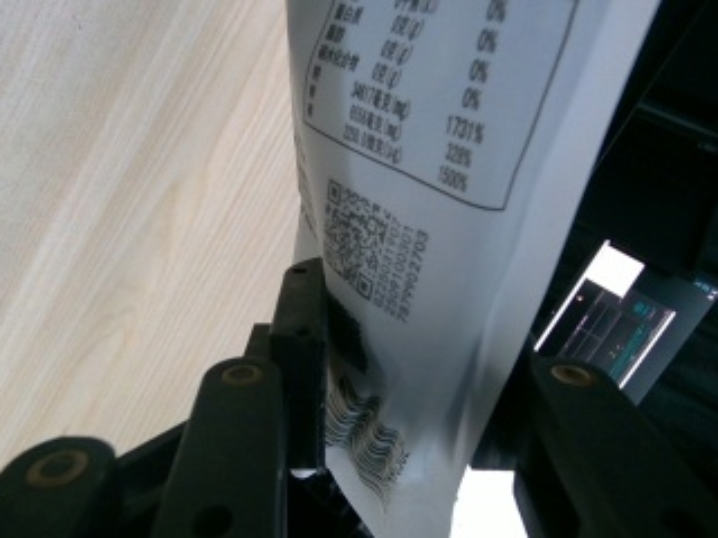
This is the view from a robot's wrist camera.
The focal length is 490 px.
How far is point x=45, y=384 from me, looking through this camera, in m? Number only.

0.239

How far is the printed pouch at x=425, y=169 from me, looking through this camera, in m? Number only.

0.070

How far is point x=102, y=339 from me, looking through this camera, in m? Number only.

0.256

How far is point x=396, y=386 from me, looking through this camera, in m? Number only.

0.084

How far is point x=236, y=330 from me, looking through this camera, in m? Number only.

0.379

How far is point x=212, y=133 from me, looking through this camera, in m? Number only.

0.244

